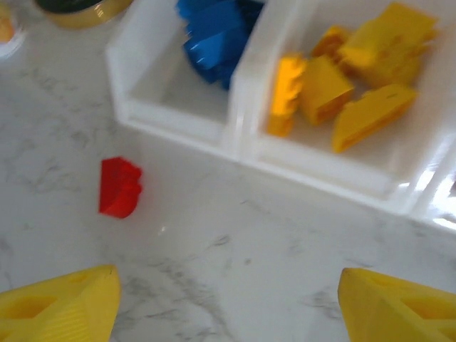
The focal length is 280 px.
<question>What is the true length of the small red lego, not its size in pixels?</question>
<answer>About 2.0 inches.</answer>
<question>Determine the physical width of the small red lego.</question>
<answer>About 1.3 inches.</answer>
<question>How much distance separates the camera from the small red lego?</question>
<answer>About 9.1 inches.</answer>
